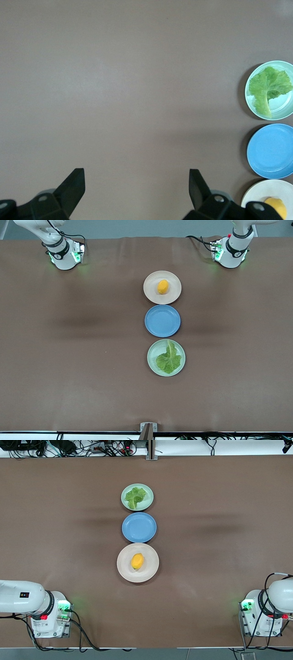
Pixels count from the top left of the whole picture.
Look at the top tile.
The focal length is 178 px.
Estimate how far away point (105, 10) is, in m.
0.596
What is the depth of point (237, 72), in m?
0.612
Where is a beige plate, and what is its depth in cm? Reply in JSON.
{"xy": [259, 193], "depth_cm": 64.1}
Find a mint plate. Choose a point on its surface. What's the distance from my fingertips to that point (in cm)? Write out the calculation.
Where the fingertips would meet: pixel (136, 179), depth ≈ 16.4 cm
Mint plate: pixel (282, 107), depth ≈ 61.4 cm
Forward = object depth - fingertip depth = 61.4 - 16.4 = 45.0 cm
Right of the fingertips ≈ 48.1 cm
Down from the fingertips ≈ -7.6 cm
Distance = sqrt(forward^2 + right^2 + down^2) = sqrt(45.0^2 + 48.1^2 + (-7.6)^2) = 66.3 cm
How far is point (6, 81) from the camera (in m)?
0.622
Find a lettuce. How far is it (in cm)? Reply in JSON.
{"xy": [268, 89], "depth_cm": 59.8}
